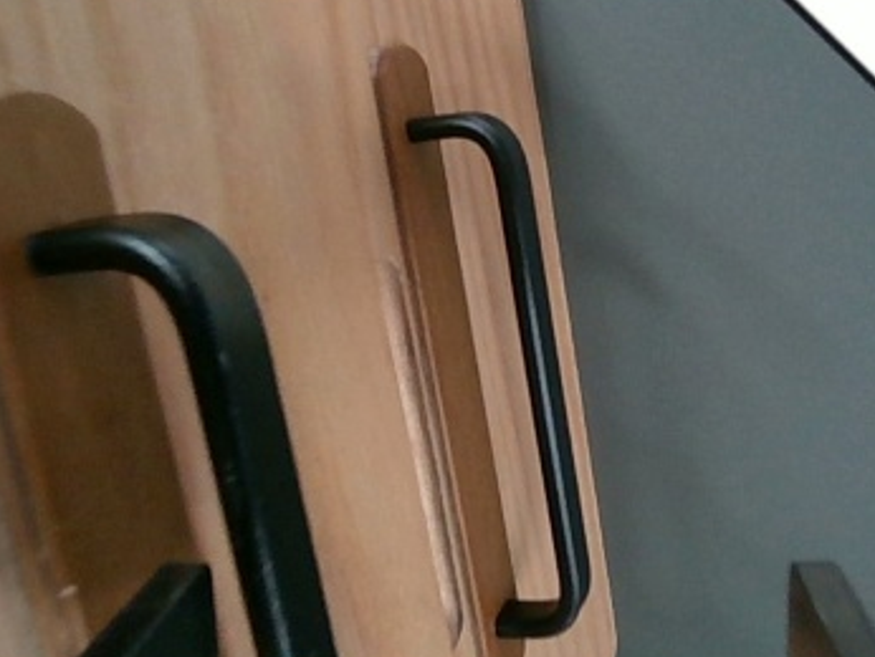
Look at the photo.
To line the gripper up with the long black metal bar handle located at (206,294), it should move 41 mm left and 47 mm up.
